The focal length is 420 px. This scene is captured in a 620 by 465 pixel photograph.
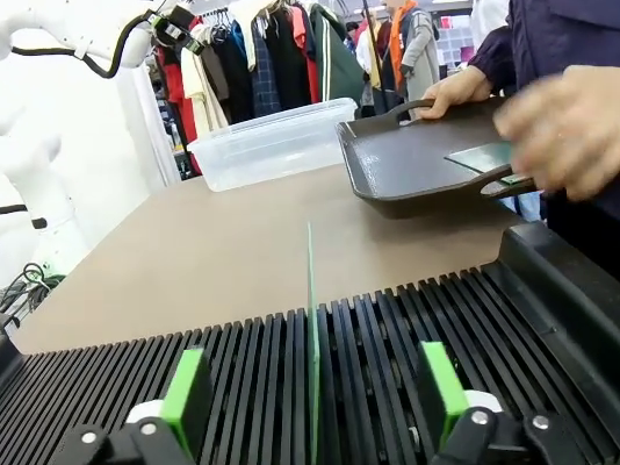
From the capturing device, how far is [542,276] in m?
0.22

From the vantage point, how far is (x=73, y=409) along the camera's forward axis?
0.750 feet

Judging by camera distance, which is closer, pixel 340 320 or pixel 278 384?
pixel 278 384

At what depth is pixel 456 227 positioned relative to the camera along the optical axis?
1.326 ft

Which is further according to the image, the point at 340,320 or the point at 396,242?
the point at 396,242

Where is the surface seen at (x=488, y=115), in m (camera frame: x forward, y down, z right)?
(0.610, -0.187, 0.284)

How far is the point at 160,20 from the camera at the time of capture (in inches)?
29.67

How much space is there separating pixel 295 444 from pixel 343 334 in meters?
0.09

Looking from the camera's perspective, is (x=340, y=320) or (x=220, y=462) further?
(x=340, y=320)

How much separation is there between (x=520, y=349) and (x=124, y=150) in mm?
2018

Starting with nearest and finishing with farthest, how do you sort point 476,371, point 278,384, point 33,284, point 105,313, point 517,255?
point 476,371 → point 278,384 → point 517,255 → point 105,313 → point 33,284

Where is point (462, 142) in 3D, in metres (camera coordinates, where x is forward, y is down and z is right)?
(0.508, -0.116, 0.197)

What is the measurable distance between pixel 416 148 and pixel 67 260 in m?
0.80

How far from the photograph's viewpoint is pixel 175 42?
795mm

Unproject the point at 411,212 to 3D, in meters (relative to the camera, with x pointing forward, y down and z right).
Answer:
(0.388, -0.019, 0.096)

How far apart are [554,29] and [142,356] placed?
0.51 meters

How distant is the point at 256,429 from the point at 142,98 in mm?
2215

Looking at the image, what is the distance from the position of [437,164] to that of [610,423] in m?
0.36

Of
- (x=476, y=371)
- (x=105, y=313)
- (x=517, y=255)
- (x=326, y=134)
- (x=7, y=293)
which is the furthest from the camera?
(x=7, y=293)

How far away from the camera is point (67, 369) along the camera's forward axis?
0.903 ft

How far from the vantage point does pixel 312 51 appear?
5.878 ft

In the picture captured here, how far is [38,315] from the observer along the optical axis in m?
0.44

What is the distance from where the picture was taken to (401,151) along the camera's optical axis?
1.784ft
